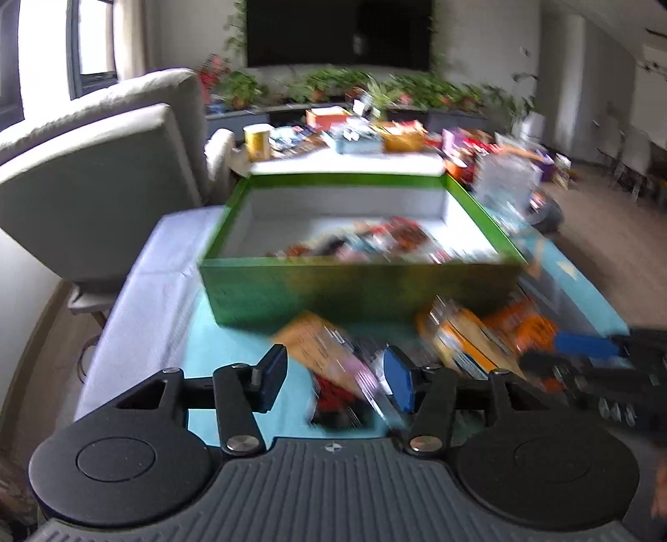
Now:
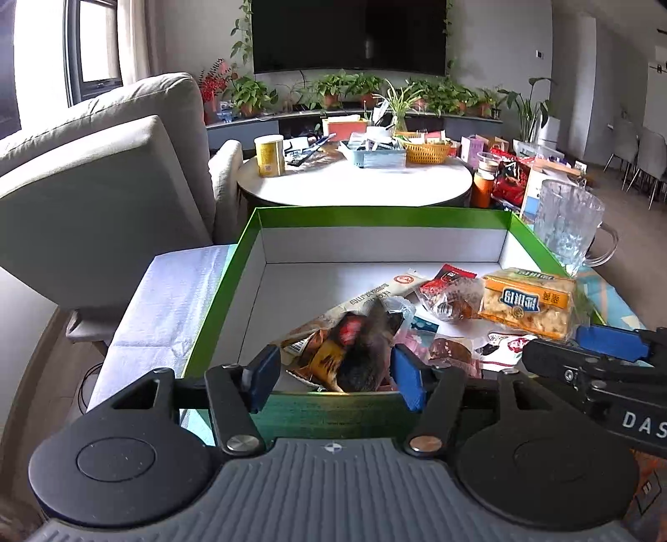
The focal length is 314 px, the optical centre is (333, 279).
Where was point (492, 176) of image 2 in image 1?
[465, 164]
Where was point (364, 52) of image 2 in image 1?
[353, 48]
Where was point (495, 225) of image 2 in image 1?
[436, 186]
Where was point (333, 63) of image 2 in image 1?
[324, 58]
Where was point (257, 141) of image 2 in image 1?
[246, 129]
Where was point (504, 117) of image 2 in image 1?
[489, 113]
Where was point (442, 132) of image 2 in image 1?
[416, 122]
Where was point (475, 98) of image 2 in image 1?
[459, 94]
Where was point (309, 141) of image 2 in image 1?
[295, 131]
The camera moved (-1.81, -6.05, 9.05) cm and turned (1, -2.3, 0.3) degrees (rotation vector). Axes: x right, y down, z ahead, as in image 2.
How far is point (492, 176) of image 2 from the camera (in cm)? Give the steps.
In image 1: (465, 164)
Lens distortion: too large to triangulate
Depth ≈ 87.8 cm
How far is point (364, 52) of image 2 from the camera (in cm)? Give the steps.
In image 1: (353, 48)
Lens distortion: too large to triangulate
Depth ≈ 198.7 cm
